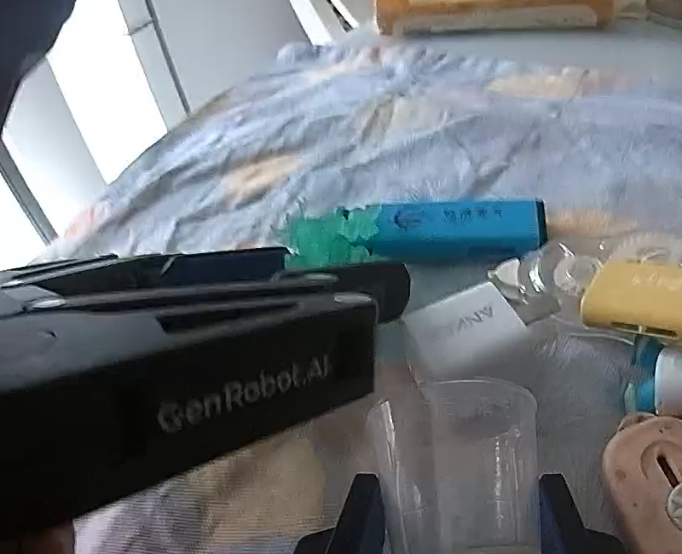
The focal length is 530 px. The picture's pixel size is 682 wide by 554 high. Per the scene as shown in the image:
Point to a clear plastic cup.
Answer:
[454,476]

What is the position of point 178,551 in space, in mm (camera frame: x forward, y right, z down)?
(132, -51, 76)

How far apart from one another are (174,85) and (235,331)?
3.331ft

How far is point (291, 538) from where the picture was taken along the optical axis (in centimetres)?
12.8

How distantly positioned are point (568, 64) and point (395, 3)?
156mm

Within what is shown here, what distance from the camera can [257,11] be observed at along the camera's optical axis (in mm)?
1023

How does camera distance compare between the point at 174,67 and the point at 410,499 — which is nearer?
the point at 410,499

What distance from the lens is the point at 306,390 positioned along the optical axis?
81 millimetres

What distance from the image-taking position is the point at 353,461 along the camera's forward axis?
0.139 metres

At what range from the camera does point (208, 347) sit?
0.226 ft

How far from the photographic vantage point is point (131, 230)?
0.275 metres

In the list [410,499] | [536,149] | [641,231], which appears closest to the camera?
[410,499]

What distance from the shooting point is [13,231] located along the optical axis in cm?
143.1

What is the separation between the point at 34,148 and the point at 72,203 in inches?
8.25

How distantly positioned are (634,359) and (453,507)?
71mm

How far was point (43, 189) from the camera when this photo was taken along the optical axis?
4.715ft

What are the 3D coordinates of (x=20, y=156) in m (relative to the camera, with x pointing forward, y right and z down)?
(1.329, -0.965, -0.385)

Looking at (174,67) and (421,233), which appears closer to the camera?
(421,233)
